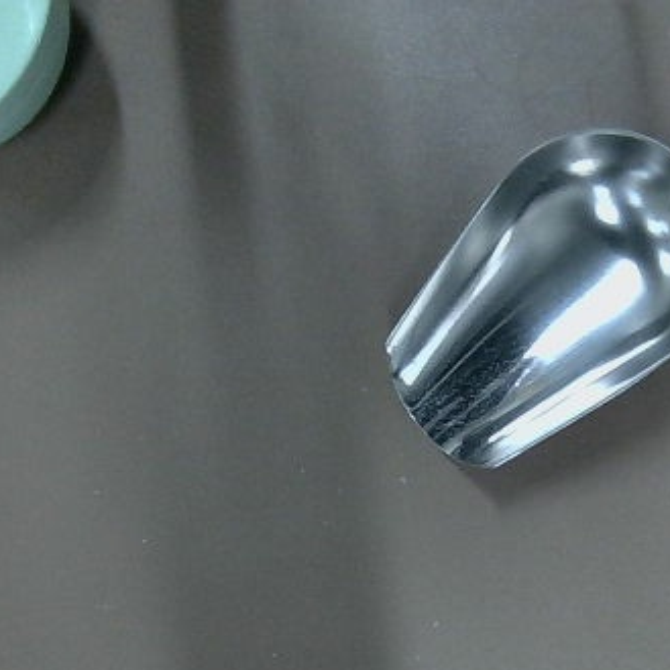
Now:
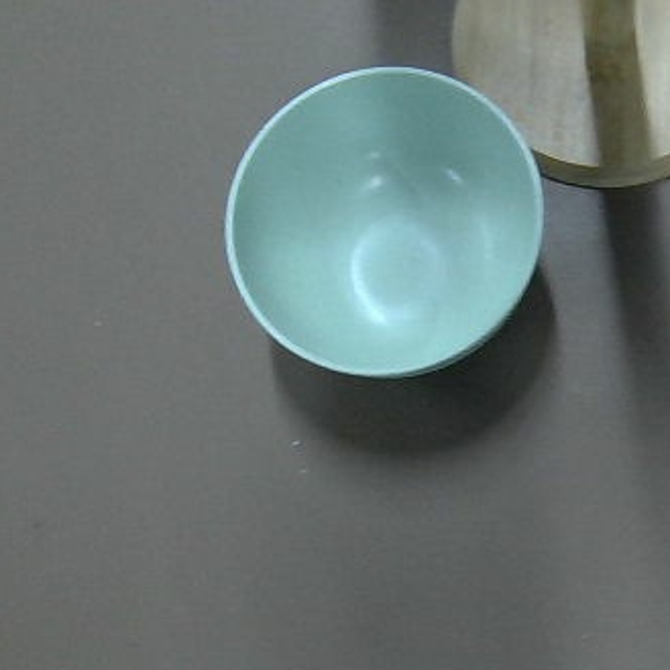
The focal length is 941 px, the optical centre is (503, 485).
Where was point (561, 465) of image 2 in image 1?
[127, 263]
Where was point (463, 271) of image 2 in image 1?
[12, 57]
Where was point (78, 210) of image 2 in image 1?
out of view
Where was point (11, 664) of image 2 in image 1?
out of view
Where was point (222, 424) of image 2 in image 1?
out of view
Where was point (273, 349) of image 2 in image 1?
out of view
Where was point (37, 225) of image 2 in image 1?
out of view
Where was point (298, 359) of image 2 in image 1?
out of view
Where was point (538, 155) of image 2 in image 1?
out of view
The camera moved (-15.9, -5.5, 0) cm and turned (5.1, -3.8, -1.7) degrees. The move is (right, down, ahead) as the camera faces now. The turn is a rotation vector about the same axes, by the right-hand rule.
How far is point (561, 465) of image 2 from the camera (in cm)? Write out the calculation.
Same point in image 1: (127, 263)
Lens distortion: small
With the camera's turn undone = (127, 263) rotated by (-5.1, 3.8, 1.7) degrees = (208, 344)
Disparity in x = 208 - 561 = -353 px
Pixels from centre = 208 - 503 = -295 px
Depth = (focal length * move right - pixels from centre * move ahead) / disparity = (941 * (-15.9) - (-295) * 0) / (-353) = (-14961.9 - 0) / (-353) = -14961.9 / (-353) = 42.4 cm
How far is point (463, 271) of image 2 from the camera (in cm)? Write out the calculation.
Same point in image 1: (12, 57)
Lens distortion: small
With the camera's turn undone = (12, 57) rotated by (-5.1, 3.8, 1.7) degrees = (115, 153)
Disparity in x = 115 - 463 = -348 px
Pixels from centre = 115 - 503 = -388 px
Depth = (focal length * move right - pixels from centre * move ahead) / disparity = (941 * (-15.9) - (-388) * 0) / (-348) = (-14961.9 - 0) / (-348) = -14961.9 / (-348) = 43.0 cm
